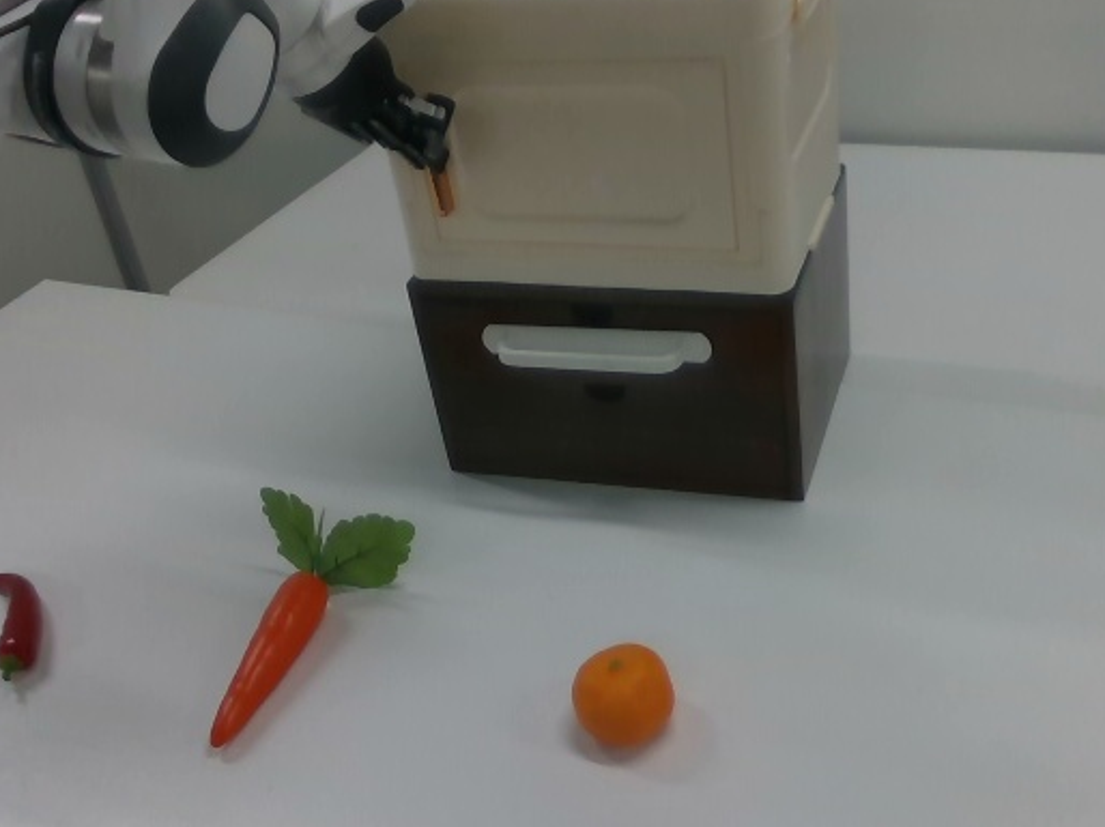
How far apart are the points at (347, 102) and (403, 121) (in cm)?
6.2
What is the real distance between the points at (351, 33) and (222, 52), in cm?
12.8
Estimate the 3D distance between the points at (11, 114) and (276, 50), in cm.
16.5
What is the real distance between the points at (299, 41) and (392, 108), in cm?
11.6
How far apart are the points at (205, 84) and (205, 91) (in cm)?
0.4
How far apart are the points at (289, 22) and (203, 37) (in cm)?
8.8
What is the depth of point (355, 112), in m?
0.932
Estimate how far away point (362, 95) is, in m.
0.922
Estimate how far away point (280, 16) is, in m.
0.824
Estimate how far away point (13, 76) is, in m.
0.788
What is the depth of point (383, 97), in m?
0.938
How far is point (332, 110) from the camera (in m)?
0.924
